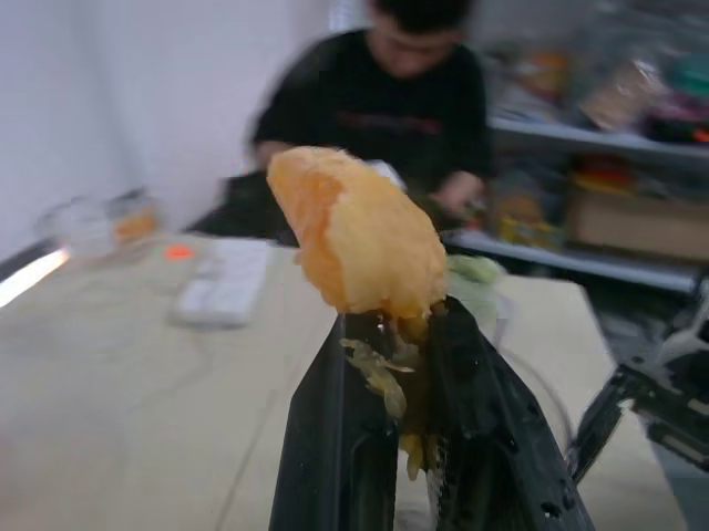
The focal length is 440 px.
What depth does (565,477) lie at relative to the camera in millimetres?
60

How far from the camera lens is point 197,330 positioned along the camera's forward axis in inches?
21.07

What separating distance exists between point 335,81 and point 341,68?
0.094 feet

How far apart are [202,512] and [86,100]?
2.742 feet

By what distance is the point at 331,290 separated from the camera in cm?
7.9

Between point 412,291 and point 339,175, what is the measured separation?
2.8cm

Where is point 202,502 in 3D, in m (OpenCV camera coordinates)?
(-0.128, 0.197, 0.358)

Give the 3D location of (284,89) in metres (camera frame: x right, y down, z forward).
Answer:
(-0.151, -0.377, 0.916)

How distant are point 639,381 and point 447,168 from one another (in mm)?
781

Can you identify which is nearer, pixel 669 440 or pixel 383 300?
pixel 383 300

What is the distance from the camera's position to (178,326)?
0.536m

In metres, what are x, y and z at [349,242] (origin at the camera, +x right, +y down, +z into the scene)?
(-0.001, -0.004, 0.076)

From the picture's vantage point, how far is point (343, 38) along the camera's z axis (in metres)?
0.869

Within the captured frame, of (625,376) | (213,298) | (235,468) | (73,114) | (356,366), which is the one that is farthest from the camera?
(73,114)

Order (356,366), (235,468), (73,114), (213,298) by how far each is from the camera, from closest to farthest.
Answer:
(356,366)
(235,468)
(213,298)
(73,114)

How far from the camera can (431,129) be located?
35.38 inches

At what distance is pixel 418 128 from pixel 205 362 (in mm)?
639

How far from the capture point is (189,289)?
59.1cm

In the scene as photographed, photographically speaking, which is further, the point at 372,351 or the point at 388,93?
the point at 388,93

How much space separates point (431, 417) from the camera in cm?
7.2

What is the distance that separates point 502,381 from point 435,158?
904mm

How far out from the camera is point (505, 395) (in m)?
0.067

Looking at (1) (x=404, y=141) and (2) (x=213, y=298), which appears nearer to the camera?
(2) (x=213, y=298)
